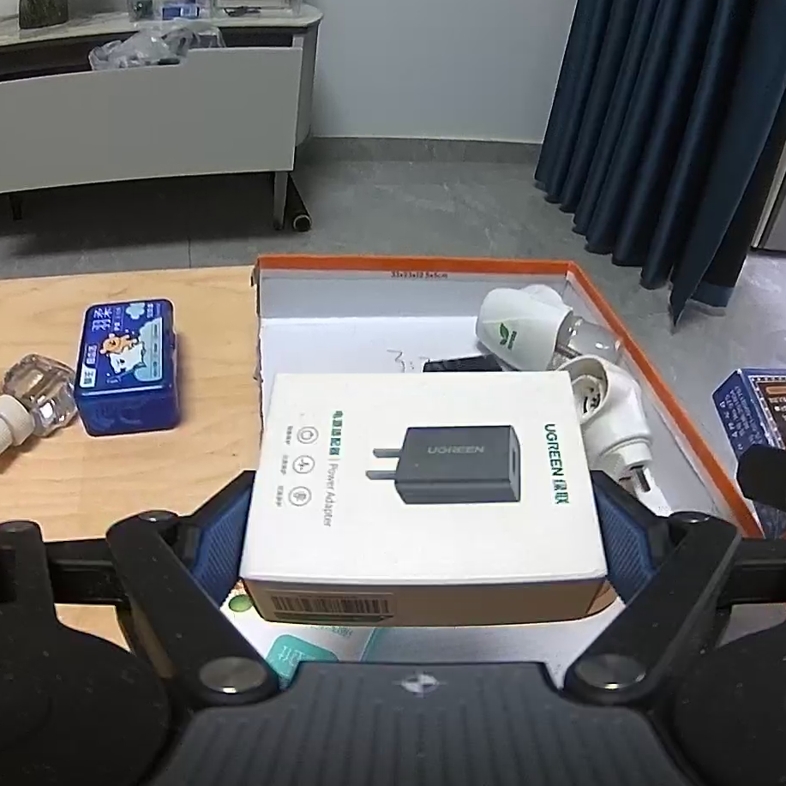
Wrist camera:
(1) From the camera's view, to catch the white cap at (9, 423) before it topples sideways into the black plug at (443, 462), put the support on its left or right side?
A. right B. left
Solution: A
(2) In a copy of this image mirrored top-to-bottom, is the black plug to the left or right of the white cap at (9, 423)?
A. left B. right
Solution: B
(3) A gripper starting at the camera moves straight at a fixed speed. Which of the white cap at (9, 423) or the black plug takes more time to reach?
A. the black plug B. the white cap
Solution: B
